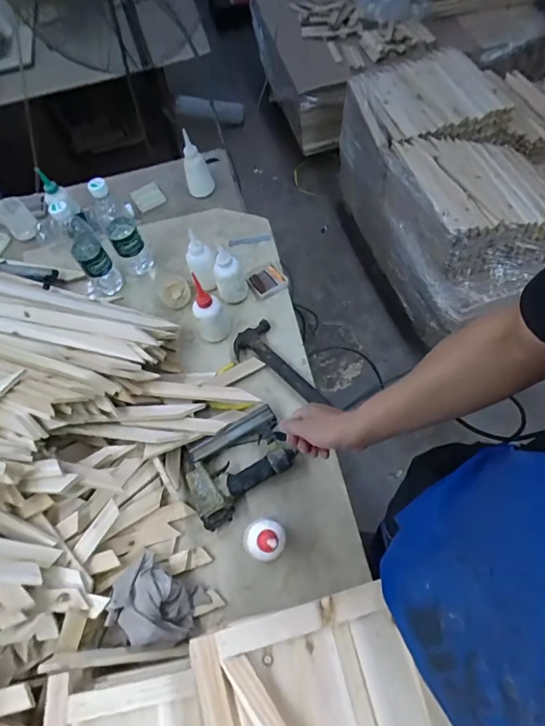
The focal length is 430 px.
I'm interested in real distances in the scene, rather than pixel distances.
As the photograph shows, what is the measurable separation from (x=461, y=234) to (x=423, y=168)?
25.4 centimetres

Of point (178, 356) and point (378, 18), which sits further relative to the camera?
point (378, 18)

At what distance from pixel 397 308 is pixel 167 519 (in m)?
1.180

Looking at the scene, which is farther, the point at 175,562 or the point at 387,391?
the point at 175,562

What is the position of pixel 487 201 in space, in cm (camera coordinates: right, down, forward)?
(57.2, -42.9, 113.3)

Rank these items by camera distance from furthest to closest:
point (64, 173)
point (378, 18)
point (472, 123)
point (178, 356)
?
point (378, 18)
point (64, 173)
point (472, 123)
point (178, 356)

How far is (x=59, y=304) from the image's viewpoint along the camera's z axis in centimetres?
82.9

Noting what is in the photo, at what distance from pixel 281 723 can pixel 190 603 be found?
9.59 inches

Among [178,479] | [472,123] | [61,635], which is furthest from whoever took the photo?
[472,123]

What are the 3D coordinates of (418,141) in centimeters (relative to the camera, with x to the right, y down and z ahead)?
(44.7, -67.9, 130.0)

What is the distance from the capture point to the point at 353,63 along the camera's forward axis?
2069mm

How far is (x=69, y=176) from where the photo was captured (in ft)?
6.317

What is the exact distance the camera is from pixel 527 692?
27.6cm

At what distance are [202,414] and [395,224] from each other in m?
0.978

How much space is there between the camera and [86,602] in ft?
1.926

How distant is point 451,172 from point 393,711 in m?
1.262

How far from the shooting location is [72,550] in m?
0.644

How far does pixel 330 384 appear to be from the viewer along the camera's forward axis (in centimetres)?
152.8

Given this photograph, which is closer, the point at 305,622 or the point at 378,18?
the point at 305,622

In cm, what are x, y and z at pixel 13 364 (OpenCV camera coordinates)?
(-45.6, 0.3, 74.8)

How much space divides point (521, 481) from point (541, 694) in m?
0.130

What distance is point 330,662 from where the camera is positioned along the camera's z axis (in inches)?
18.07

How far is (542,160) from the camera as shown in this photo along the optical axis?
1419 millimetres
